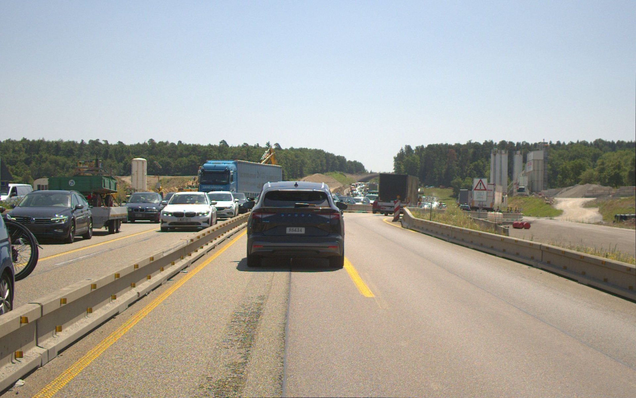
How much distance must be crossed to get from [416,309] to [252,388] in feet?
19.9

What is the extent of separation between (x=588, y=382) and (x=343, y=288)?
8.24m

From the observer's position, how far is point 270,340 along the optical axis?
11.3 m

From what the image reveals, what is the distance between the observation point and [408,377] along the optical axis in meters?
9.16

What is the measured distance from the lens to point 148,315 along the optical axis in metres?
13.3

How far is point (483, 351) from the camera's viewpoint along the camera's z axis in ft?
35.1

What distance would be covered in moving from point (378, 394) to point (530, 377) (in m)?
1.60

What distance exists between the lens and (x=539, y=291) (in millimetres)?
17805

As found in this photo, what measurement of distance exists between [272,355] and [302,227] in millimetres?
9711

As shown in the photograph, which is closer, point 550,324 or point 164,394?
point 164,394

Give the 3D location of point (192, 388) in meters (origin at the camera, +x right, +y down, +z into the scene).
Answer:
(-0.93, 1.44, 8.53)

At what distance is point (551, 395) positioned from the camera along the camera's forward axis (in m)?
8.65

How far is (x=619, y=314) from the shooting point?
14.9 meters

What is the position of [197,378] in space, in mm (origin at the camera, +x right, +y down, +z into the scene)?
(-933, 1438, 8937)

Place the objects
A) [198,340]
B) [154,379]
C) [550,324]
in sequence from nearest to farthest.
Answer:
[154,379]
[198,340]
[550,324]

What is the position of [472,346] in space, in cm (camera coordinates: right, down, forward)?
(154, 148, 1114)

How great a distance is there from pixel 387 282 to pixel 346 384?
955 cm

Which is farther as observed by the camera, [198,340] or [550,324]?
[550,324]

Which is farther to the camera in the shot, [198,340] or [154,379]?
[198,340]

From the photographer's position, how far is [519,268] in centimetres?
2310

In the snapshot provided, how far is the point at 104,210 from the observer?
37.0 m

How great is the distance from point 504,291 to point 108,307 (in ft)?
23.5

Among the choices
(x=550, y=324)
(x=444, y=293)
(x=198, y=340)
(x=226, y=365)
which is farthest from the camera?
(x=444, y=293)
